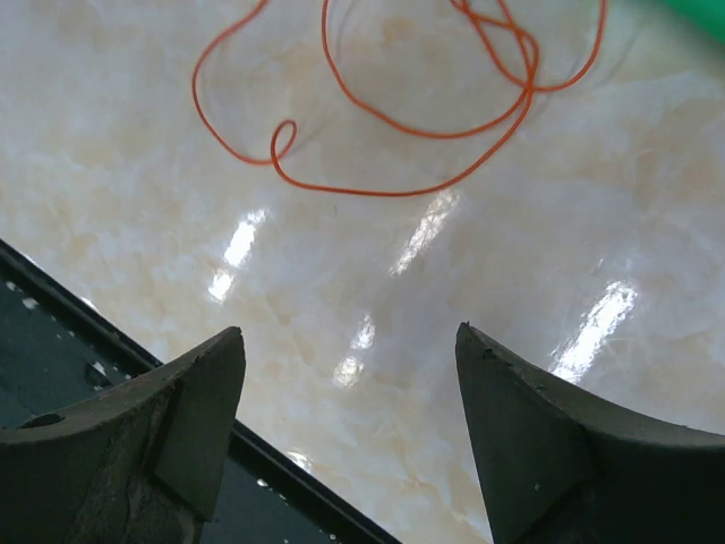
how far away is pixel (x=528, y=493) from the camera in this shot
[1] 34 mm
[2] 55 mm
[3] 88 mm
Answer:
[3]
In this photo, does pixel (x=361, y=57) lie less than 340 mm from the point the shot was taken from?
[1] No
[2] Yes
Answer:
[2]
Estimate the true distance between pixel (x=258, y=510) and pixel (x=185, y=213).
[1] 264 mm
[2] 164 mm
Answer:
[2]
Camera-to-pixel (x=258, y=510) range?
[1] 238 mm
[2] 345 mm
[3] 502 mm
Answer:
[1]
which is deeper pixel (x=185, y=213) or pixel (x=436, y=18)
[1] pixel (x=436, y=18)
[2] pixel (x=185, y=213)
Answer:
[2]
